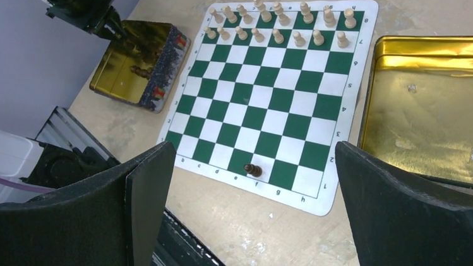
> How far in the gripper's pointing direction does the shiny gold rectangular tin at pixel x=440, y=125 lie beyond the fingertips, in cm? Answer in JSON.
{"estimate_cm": 12.1}
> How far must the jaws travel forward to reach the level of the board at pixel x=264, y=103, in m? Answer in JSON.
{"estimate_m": 0.217}
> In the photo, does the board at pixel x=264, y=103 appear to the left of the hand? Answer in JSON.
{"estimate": false}
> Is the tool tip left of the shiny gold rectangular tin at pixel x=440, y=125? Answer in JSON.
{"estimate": true}
